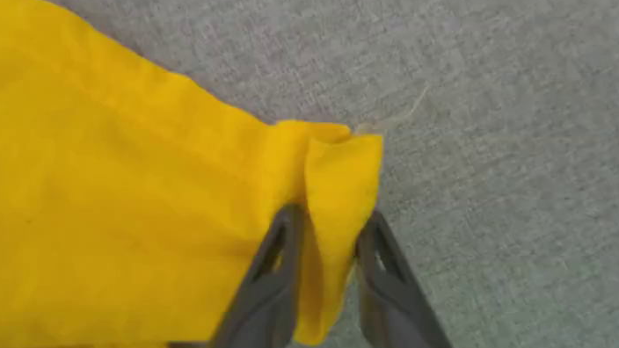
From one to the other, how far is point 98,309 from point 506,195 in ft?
0.34

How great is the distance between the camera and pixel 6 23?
0.362ft

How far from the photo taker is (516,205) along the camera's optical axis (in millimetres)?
111

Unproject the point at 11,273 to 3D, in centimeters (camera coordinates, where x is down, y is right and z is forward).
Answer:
(2.3, -7.0, 10.4)

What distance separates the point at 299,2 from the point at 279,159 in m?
0.05

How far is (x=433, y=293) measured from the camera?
4.36 inches

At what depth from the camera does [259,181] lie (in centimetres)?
10.7

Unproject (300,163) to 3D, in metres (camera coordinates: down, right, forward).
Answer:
(-0.003, -0.002, 0.106)

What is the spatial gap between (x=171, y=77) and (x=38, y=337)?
6.9cm

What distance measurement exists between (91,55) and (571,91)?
12.7 centimetres

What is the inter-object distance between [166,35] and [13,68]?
0.04 metres

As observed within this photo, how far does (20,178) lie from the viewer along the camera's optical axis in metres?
0.10

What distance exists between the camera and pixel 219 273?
0.10 m

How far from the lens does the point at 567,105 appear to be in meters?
0.11

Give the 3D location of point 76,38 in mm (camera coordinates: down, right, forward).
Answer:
(-35, -60, 113)

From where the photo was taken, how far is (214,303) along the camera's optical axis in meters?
0.10

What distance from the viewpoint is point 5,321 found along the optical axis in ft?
0.34
